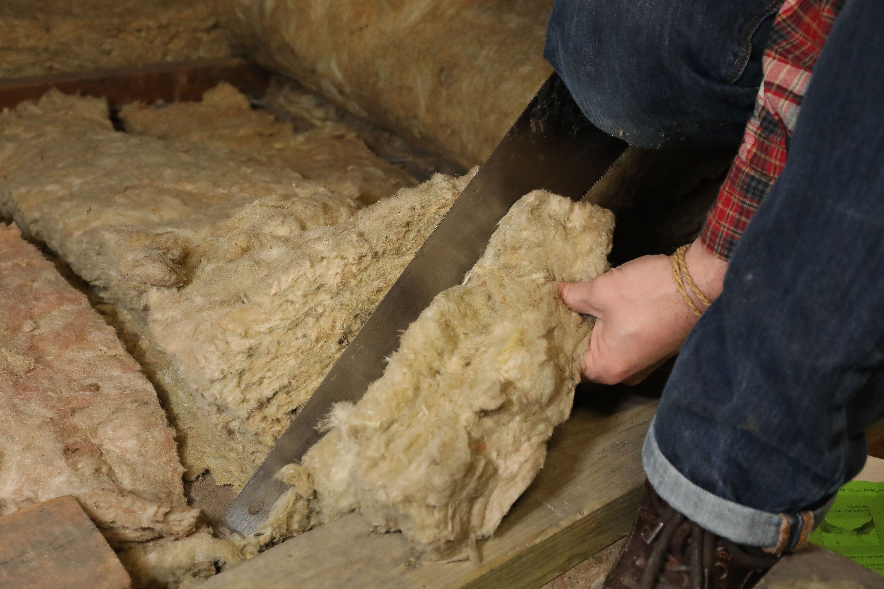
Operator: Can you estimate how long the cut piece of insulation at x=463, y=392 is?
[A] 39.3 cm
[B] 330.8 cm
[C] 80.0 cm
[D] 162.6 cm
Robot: [A]
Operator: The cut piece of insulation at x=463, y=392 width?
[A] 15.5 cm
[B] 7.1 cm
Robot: [A]
